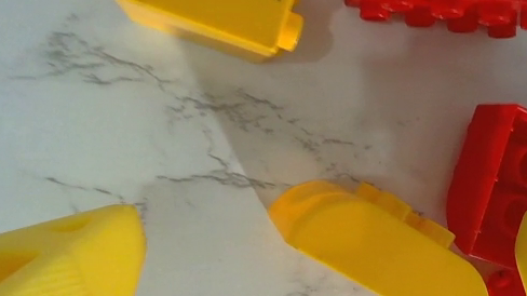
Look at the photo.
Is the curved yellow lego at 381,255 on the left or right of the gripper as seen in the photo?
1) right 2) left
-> 1
